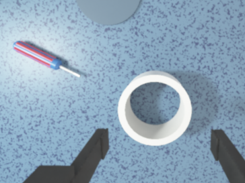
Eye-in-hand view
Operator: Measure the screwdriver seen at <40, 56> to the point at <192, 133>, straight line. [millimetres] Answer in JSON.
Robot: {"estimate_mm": 248}
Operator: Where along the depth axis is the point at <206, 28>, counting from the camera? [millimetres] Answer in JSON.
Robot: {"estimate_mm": 251}
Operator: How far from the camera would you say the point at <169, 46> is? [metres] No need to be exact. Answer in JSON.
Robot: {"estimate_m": 0.27}
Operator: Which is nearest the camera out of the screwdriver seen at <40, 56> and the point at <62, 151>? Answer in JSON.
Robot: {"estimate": "screwdriver seen at <40, 56>"}
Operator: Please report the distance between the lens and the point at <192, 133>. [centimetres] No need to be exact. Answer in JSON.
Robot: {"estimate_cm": 29}
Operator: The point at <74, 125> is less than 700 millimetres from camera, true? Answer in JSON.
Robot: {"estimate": true}
